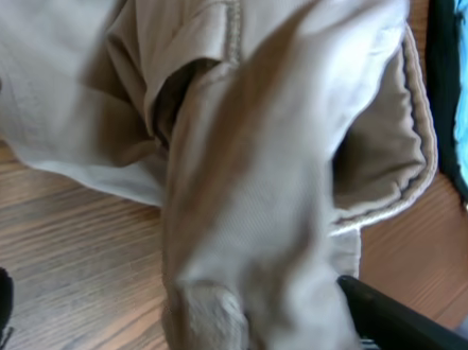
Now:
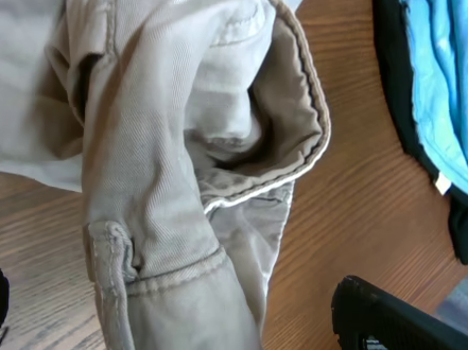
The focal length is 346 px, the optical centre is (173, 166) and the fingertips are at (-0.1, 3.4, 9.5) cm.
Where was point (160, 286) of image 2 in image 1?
out of view
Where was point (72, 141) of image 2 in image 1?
[132, 146]
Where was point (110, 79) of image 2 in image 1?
[229, 95]
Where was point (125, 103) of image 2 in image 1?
[269, 140]
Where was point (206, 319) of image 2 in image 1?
out of view
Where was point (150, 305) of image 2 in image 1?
out of view
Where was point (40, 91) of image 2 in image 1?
[90, 81]
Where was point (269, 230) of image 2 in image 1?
[342, 265]
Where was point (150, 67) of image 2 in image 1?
[312, 94]
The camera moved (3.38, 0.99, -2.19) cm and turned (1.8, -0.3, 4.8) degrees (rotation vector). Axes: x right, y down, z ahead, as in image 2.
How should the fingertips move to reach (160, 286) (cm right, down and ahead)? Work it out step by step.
Same point in image 1: out of view, so can't triangulate
Estimated depth ~ 9.6 cm
Right of the camera = (x - centre x) * depth / focal length = (160 - 173) * 9.6 / 346 = -0.4 cm
Down from the camera = (y - centre y) * depth / focal length = (286 - 166) * 9.6 / 346 = 3.3 cm
From the fingertips = (right, down, depth) - fingertips = (-0.4, 3.3, 9.6) - (-0.1, 3.4, 9.5) = (-0.3, -0.1, 0.1) cm
If I closed now, would that point be between the fingertips? yes
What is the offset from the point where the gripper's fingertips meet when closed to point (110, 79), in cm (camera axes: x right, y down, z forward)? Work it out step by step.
Same point in image 1: (229, 95)
Lens distortion: small
Corrected for the turn = (229, 95) rotated by (-1.8, 0.3, -4.8) degrees = (225, 102)
Disparity in x = 225 - 110 = 115 px
Pixels from centre = 225 - 173 = 52 px
Depth = (focal length * move right - pixels from centre * move ahead) / disparity = (346 * 3.38 - 52 * (-2.19)) / 115 = (1169.48 - (-113.88)) / 115 = 1283.36 / 115 = 11.2 cm
Right of the camera = (x - centre x) * depth / focal length = (110 - 173) * 11.2 / 346 = -2.0 cm
Down from the camera = (y - centre y) * depth / focal length = (79 - 166) * 11.2 / 346 = -2.8 cm
From the fingertips = (right, down, depth) - fingertips = (-2.0, -2.8, 11.2) - (-0.1, 3.4, 9.5) = (-1.9, -6.2, 1.7) cm
If I closed now, would that point be between the fingertips? no
